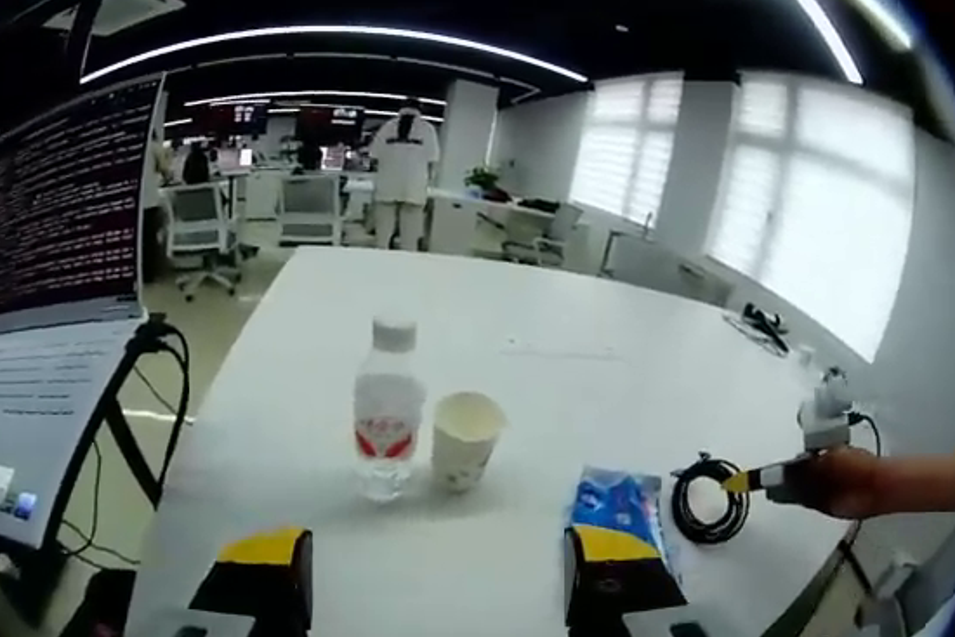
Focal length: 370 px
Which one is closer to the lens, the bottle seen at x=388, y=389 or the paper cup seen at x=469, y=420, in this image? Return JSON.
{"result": "bottle"}
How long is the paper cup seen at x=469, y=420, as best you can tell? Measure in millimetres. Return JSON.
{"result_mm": 95}
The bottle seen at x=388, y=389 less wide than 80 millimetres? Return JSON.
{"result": true}
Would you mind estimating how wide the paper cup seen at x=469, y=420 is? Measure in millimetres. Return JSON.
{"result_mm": 55}
